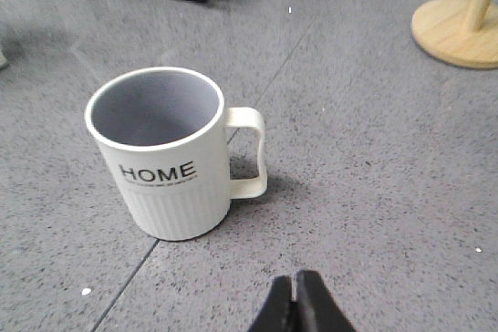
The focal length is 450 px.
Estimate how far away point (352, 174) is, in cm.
37.2
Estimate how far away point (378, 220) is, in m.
0.34
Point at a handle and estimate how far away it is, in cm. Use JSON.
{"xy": [240, 117], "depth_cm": 28.6}
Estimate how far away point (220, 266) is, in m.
0.31
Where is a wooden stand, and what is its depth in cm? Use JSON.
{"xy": [469, 33], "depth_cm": 50.0}
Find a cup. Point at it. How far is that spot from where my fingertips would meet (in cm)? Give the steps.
Where the fingertips would meet: at (300, 307), depth ~ 11.7 cm
Cup: at (157, 121), depth ~ 32.2 cm
Forward = object depth - fingertip depth = 32.2 - 11.7 = 20.5 cm
Right of the fingertips ~ -9.7 cm
Down from the fingertips ~ -7.7 cm
Total distance = sqrt(forward**2 + right**2 + down**2) = sqrt(20.5**2 + (-9.7)**2 + (-7.7)**2) = 24.0 cm
